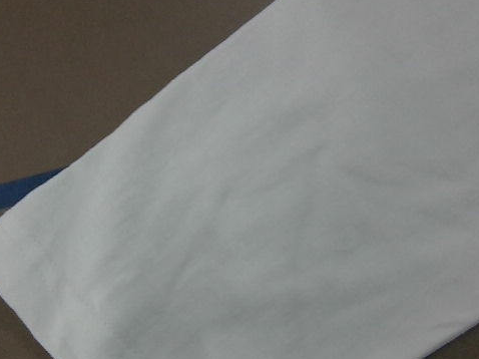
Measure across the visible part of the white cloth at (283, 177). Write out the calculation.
Real size ≈ 14.1 cm
Opposite edges: (195, 64), (422, 356)
Apparent size = √((422 - 195)² + (356 - 64)²) = 370 px
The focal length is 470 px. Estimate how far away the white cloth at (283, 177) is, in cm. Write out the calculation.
Depth = focal length × real size / apparent size = 470 × 14.1 / 370 = 17.9 cm
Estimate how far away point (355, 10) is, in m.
0.199
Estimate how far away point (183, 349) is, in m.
0.166
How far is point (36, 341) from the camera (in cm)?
16.6
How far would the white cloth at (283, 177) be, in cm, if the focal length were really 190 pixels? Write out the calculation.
Depth = focal length × real size / apparent size = 190 × 14.1 / 370 = 7.2 cm
